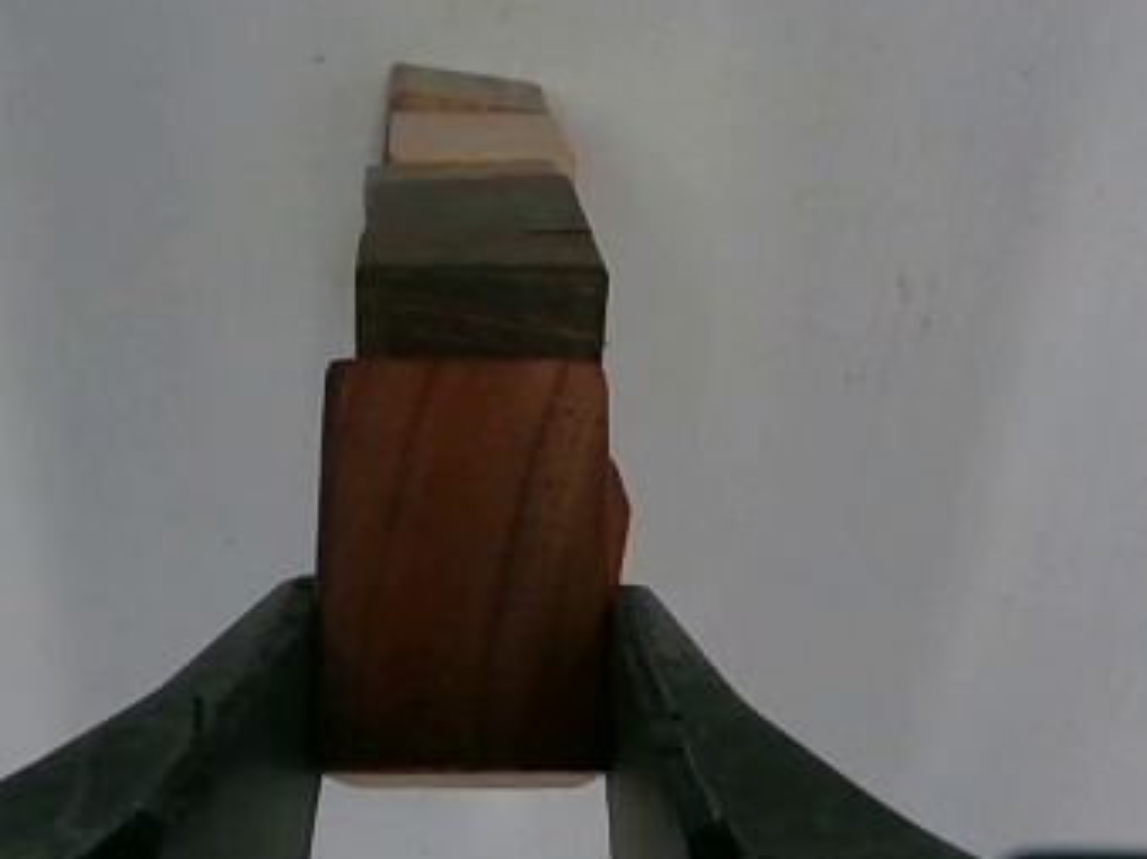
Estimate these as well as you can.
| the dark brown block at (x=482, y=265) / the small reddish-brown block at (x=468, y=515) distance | 36 mm |
